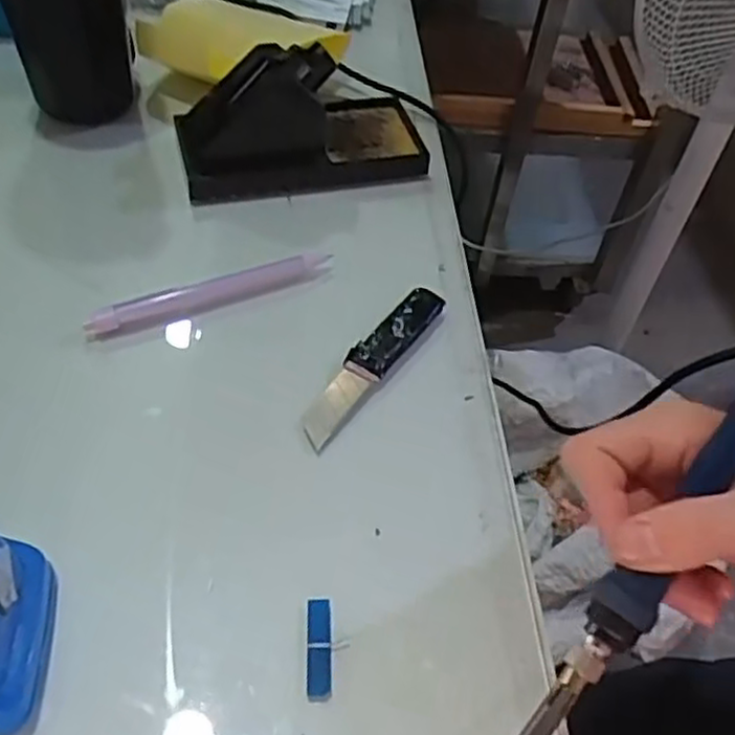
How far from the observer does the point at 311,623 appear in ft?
1.029

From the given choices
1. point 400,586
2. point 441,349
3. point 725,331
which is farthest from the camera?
point 725,331

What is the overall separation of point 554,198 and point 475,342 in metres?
1.065

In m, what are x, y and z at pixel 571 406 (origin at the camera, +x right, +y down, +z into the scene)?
(0.246, 0.047, 0.924)

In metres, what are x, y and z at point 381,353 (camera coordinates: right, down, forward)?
(0.007, -0.007, 0.403)

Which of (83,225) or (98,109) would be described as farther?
(98,109)

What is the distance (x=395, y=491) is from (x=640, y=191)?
123.7cm

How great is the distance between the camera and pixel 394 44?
60.7 centimetres

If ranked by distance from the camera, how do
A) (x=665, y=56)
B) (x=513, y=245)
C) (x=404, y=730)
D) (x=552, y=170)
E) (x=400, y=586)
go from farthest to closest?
(x=513, y=245) > (x=552, y=170) > (x=665, y=56) > (x=400, y=586) > (x=404, y=730)

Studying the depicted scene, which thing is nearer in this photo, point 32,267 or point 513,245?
point 32,267

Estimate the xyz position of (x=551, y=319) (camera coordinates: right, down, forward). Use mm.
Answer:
(392, -102, 1632)

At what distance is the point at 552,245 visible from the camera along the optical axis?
58.86 inches

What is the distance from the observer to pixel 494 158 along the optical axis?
1.300 meters

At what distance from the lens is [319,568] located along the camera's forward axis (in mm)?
330

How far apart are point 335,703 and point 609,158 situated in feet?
4.039

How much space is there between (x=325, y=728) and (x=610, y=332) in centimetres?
145.4

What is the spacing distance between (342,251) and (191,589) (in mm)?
224

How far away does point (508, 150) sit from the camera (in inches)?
50.64

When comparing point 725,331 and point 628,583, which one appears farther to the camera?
point 725,331

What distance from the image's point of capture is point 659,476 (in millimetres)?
287

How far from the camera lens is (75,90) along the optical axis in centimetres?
49.8

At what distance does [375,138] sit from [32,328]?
0.254m

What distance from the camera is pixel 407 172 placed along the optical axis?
1.686ft
